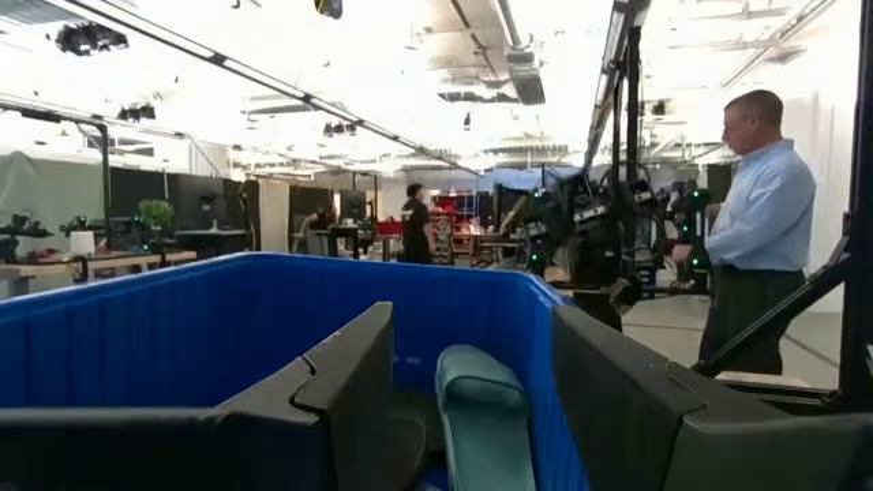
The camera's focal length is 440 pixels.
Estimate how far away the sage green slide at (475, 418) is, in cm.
49.7
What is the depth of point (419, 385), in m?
0.65
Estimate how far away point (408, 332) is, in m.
0.65
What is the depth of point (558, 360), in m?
0.10
